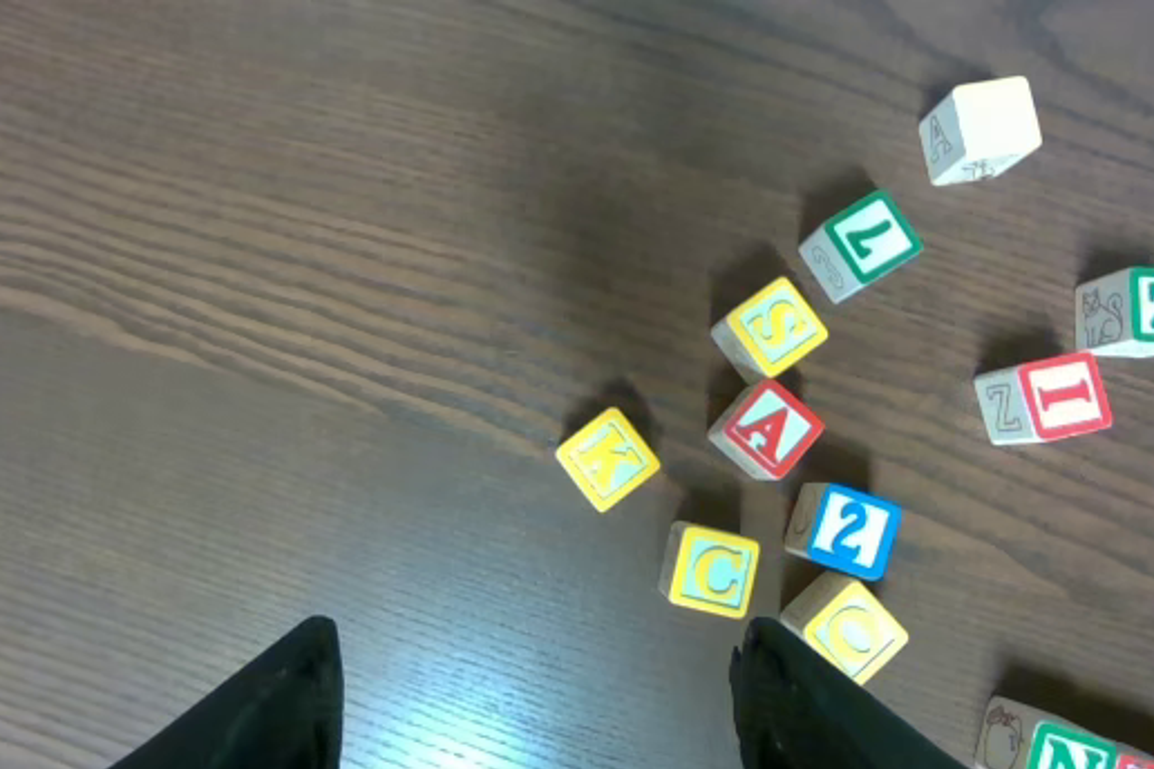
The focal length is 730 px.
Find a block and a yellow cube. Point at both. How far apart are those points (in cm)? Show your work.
Block: pixel (980, 133), depth ~ 28.7 cm
Yellow cube: pixel (835, 615), depth ~ 27.1 cm
Gap in the image plane ~ 19.8 cm
Depth gap = 28.7 - 27.1 = 1.6 cm
Straight-line distance = sqrt(gap in the image plane**2 + depth gap**2) = sqrt(19.8**2 + 1.6**2) = 19.9 cm
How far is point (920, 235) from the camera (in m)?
0.315
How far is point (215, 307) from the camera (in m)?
0.322
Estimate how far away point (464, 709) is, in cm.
30.1
